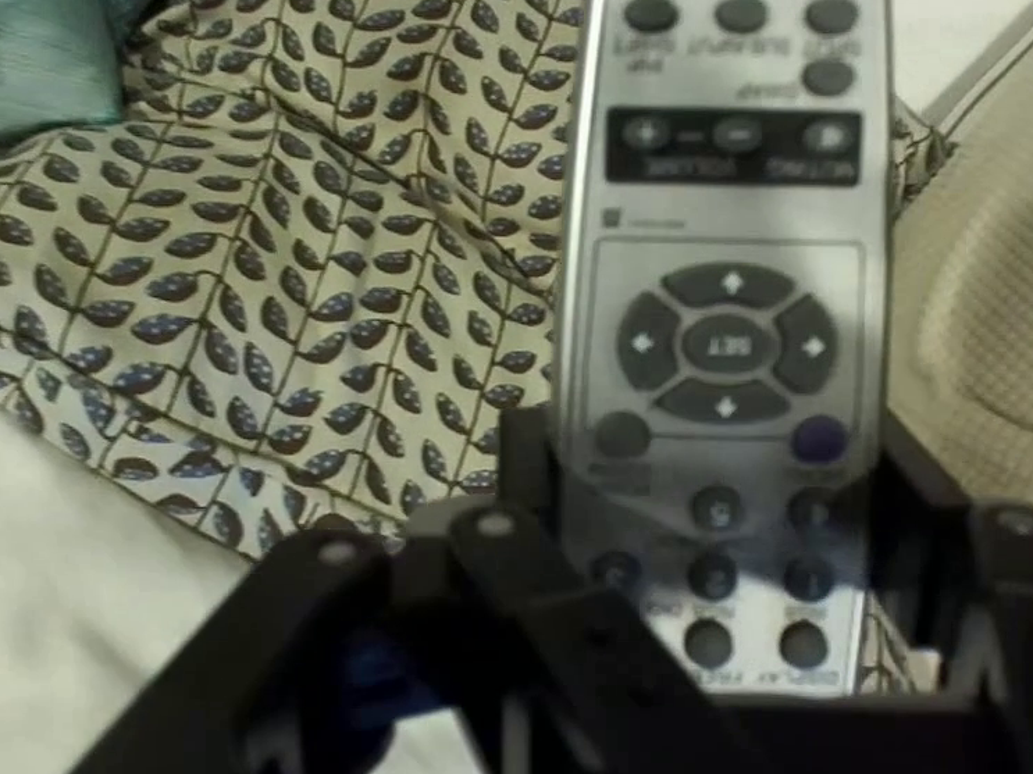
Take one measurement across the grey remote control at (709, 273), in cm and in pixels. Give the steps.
Actual size ≈ 4.5 cm
Edges: (563, 267), (886, 282)
Size in pixels = √((886 - 563)² + (282 - 267)²) = 323 px
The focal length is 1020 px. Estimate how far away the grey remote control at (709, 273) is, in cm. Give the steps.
Distance from the camera = focal length × actual size / size in pixels = 1020 × 4.5 / 323 = 14.2 cm
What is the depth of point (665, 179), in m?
0.15
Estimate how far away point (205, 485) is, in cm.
40.5
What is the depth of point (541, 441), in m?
0.15
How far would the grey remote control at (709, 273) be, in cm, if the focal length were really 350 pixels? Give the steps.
Distance from the camera = focal length × actual size / size in pixels = 350 × 4.5 / 323 = 4.9 cm
